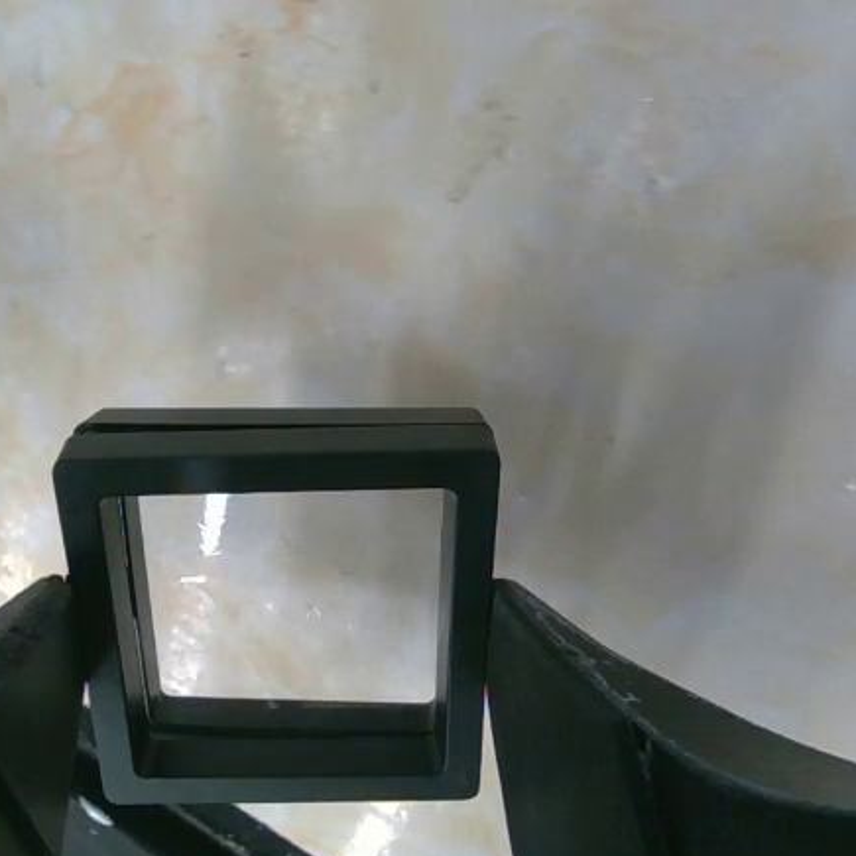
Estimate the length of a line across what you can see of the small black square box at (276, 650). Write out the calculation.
Physical size: about 7.1 cm
Edge pixels: (276, 410), (276, 801)
Size in the image = 801 - 410 = 391 px
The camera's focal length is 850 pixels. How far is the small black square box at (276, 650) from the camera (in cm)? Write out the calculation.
Depth = focal length * physical size / size in the image = 850 * 7.1 / 391 = 15.4 cm
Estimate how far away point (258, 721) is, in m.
0.158
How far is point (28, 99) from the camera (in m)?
0.204
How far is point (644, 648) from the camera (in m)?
0.173
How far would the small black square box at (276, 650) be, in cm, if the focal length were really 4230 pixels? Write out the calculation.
Depth = focal length * physical size / size in the image = 4230 * 7.1 / 391 = 76.8 cm
